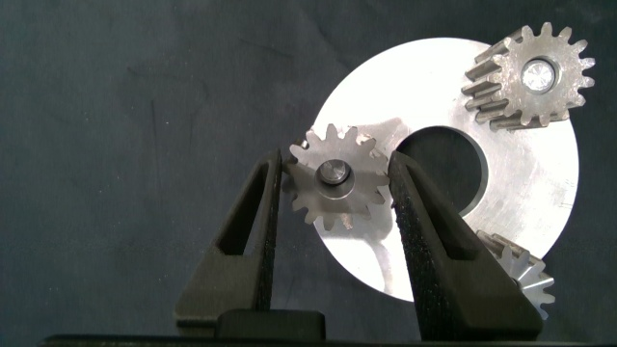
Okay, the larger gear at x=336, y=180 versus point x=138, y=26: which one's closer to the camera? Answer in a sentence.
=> Of the larger gear at x=336, y=180 and point x=138, y=26, the camera is closer to the larger gear at x=336, y=180.
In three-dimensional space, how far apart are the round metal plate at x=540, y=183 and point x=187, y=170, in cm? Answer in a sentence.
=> The round metal plate at x=540, y=183 and point x=187, y=170 sit about 19.0 cm from each other.
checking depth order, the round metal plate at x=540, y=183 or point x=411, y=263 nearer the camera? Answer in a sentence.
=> From the camera's viewpoint, the closer of the round metal plate at x=540, y=183 and point x=411, y=263 is point x=411, y=263.
